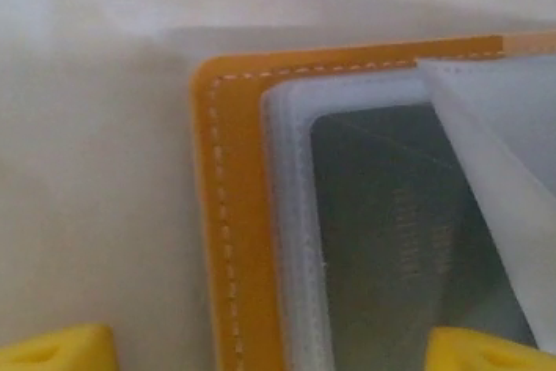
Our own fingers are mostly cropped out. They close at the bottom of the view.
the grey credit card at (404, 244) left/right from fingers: Right 2cm.
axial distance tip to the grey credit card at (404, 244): 1cm.
